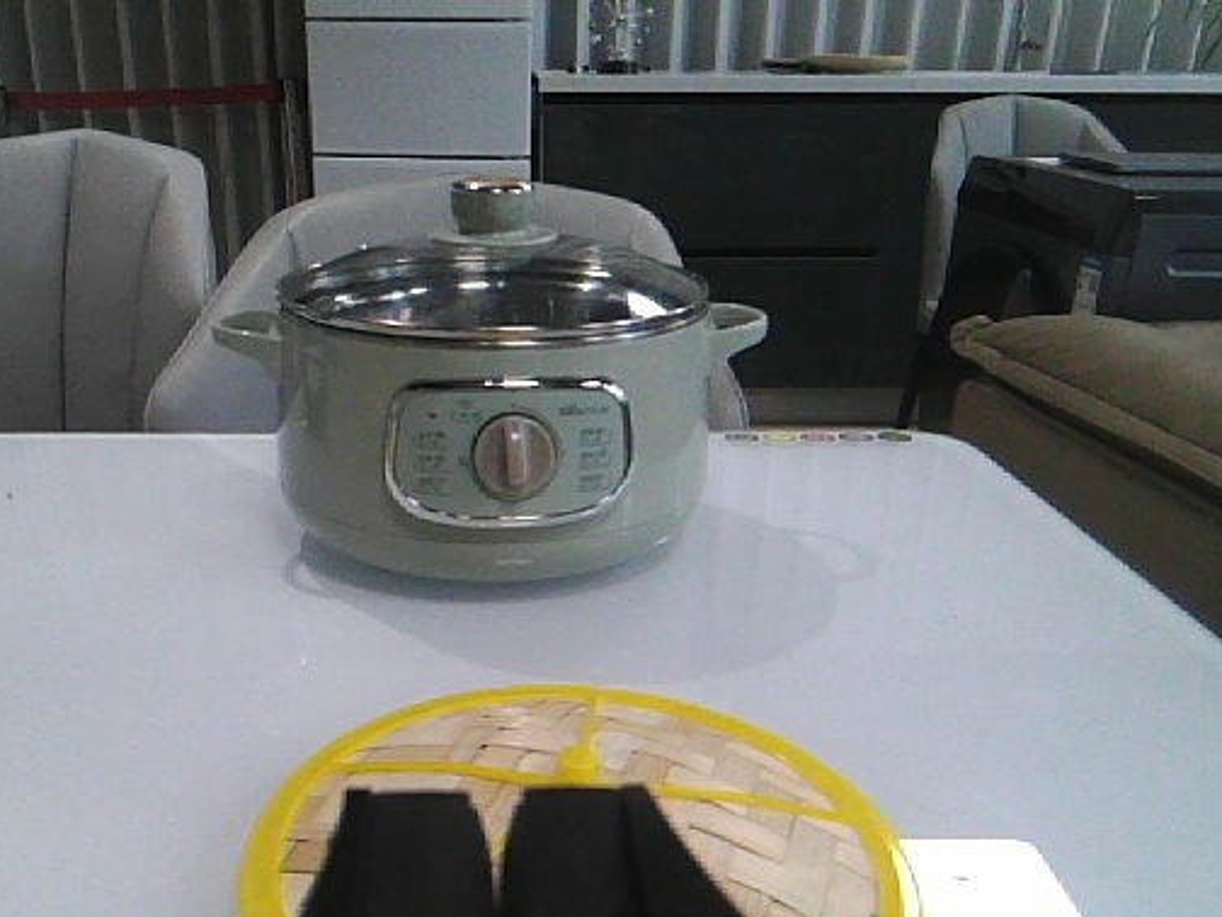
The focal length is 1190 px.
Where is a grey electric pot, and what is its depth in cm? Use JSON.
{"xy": [495, 382], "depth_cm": 56.0}
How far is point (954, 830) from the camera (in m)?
0.441
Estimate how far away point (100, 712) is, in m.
0.515
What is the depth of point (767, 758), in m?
0.443
